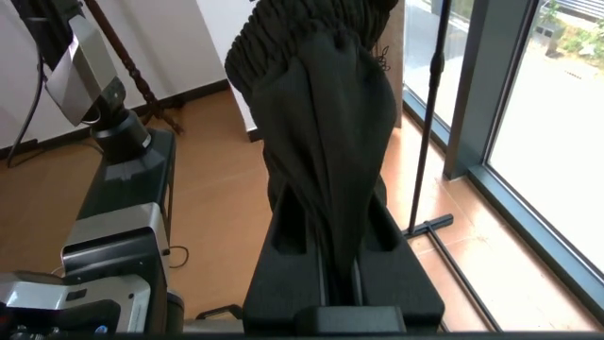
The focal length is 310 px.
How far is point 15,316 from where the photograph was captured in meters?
0.37
